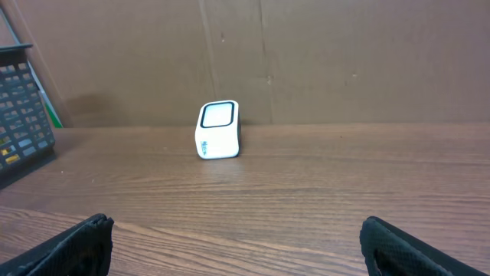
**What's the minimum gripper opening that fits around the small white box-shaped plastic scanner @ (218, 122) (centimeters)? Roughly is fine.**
9 centimeters

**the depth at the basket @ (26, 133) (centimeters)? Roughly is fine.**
58 centimeters

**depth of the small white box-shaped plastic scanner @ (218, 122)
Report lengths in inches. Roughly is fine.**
21 inches

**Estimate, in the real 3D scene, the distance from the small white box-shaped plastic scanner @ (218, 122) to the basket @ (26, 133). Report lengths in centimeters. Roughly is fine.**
46 centimeters

